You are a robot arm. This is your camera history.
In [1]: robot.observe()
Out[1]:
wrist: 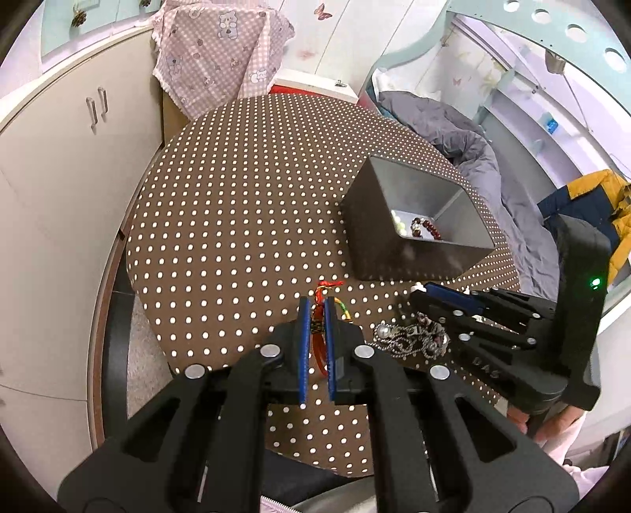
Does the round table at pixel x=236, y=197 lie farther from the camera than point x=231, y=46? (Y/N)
N
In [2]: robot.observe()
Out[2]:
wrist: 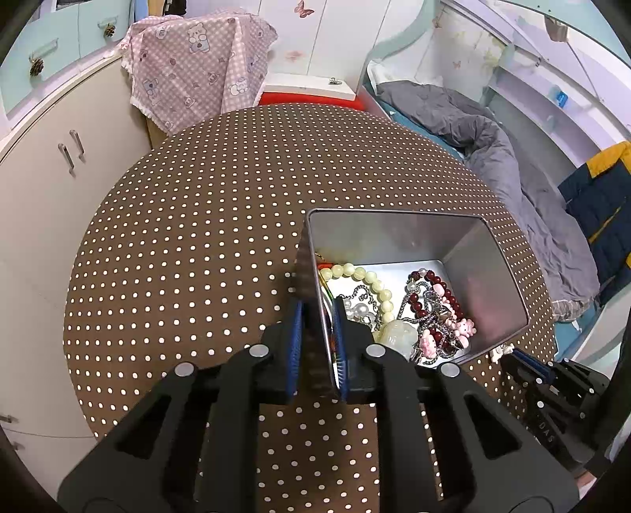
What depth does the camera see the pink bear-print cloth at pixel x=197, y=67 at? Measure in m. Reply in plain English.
0.648 m.
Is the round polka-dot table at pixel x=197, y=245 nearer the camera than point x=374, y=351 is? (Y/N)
N
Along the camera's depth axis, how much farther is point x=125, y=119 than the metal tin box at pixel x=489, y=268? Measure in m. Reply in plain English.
Roughly 0.484 m farther from the camera.
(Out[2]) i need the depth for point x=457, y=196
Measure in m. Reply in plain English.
It's 0.283 m away.
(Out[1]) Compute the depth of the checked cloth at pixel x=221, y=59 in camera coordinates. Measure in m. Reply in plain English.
About 0.713 m.
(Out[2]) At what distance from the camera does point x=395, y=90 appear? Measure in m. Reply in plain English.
Point x=395, y=90 sits about 1.158 m away.
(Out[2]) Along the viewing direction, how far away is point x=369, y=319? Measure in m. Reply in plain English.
About 0.163 m.
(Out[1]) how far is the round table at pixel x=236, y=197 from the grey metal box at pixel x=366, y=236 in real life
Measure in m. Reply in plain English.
It comes to 0.123 m.
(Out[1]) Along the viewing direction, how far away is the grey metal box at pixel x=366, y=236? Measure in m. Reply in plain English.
Approximately 0.197 m.
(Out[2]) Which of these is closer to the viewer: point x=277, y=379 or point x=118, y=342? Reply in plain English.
point x=277, y=379
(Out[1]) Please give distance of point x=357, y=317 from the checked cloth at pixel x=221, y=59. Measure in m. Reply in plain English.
Looks like 1.044 m.
